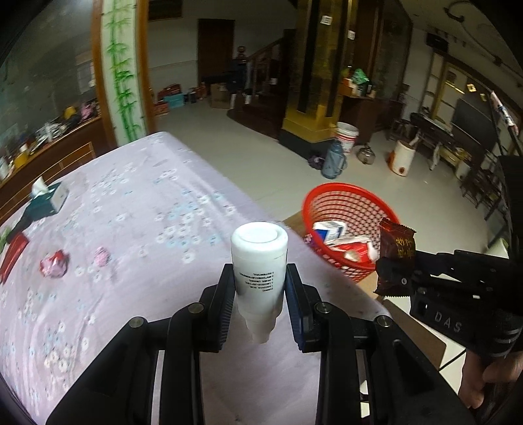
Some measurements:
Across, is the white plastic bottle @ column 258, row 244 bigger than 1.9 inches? no
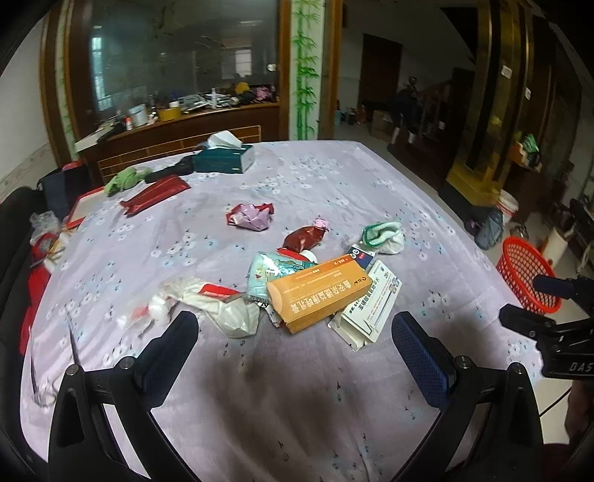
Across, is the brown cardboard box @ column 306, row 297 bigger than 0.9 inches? yes
